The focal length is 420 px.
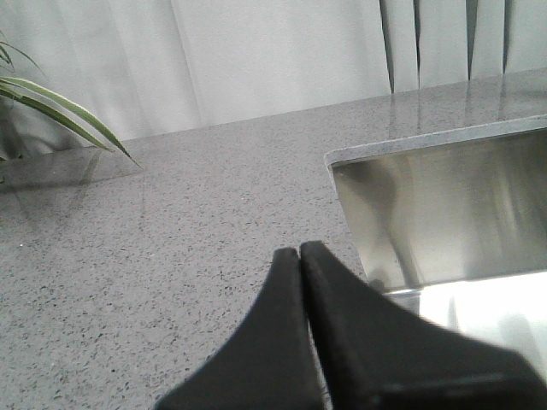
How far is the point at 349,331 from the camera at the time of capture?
0.07m

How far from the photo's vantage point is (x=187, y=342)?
241mm

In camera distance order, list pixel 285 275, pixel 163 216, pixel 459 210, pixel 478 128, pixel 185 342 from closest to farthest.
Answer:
1. pixel 285 275
2. pixel 185 342
3. pixel 163 216
4. pixel 478 128
5. pixel 459 210

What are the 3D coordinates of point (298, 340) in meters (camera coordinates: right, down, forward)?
(0.006, 0.024, 0.067)

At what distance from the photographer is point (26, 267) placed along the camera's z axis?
13.91 inches

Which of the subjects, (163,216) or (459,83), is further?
(459,83)

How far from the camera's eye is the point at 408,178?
46.7cm

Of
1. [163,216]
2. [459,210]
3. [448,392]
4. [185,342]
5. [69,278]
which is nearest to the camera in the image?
[448,392]

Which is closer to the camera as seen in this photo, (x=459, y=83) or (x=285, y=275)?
(x=285, y=275)

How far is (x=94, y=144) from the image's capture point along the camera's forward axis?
0.66 m

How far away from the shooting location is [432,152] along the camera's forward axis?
46.2 centimetres

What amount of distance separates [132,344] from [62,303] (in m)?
0.08

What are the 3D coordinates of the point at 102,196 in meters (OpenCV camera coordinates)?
(-0.177, 0.009, 0.465)

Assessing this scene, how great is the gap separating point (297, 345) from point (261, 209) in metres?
0.30

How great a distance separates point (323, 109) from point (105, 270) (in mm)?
395

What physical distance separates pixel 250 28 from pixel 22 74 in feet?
1.09

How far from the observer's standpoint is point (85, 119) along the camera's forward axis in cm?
48.3

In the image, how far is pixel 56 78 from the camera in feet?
2.01

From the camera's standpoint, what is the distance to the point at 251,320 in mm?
78

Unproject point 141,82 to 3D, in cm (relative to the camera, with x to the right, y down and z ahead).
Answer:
(-17.8, -15.5, 61.5)

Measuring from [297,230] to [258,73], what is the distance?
1.147ft

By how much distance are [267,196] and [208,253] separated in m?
0.09

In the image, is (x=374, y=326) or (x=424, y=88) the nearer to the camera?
(x=374, y=326)
